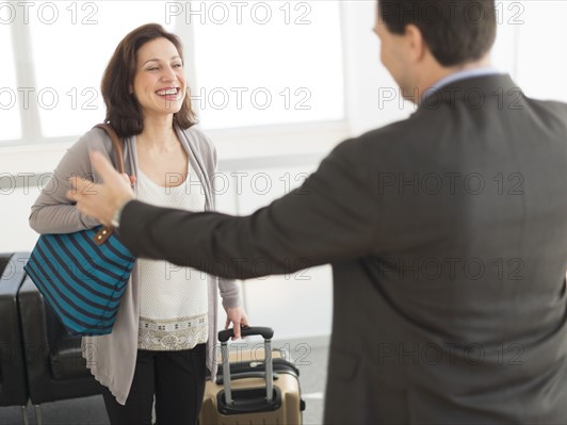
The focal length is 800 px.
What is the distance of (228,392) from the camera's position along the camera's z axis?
2886mm

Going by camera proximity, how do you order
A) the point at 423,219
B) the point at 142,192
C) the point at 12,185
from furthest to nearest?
the point at 12,185 → the point at 142,192 → the point at 423,219

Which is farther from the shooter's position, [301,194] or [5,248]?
[5,248]

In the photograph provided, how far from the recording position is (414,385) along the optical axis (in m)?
1.30

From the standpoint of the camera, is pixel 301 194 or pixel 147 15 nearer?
pixel 301 194

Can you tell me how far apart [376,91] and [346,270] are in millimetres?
3228

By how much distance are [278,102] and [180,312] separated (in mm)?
2971

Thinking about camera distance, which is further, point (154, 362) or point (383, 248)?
point (154, 362)

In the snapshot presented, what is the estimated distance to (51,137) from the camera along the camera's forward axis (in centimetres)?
488

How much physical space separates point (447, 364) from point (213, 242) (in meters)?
0.42

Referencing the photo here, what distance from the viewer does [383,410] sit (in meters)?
1.34

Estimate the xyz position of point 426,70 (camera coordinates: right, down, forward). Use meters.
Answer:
(0.23, -0.22, 1.27)

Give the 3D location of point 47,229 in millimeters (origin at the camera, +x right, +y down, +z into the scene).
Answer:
(-634, 46, 2150)

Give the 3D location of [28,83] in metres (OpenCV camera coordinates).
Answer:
(-1.52, -0.77, 4.76)

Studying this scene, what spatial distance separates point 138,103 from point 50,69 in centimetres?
275

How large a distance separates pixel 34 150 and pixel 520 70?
276 centimetres

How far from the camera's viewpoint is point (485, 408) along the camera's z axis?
4.25 feet

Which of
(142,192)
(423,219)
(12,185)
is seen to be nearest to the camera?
(423,219)

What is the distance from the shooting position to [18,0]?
4.65 meters

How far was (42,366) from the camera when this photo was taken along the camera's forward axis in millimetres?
3261

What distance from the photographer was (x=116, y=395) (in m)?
2.23

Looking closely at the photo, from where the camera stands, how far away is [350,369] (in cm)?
135

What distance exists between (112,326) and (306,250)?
1.08 metres
